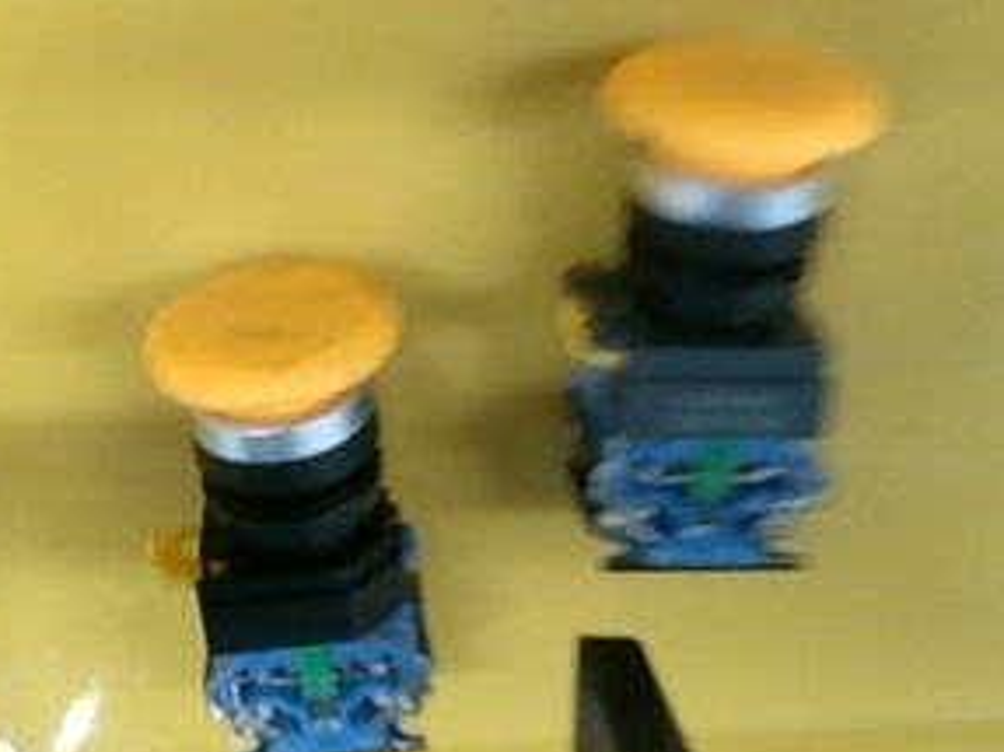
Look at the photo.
Let me know whether the orange-yellow cap near column 271, row 341 exceeds 2 cm in width.
Answer: Yes
